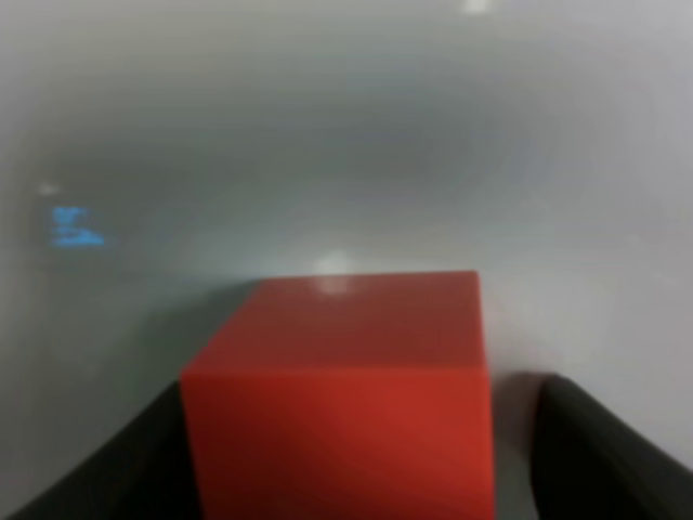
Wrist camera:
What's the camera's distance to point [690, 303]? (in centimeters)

39 cm

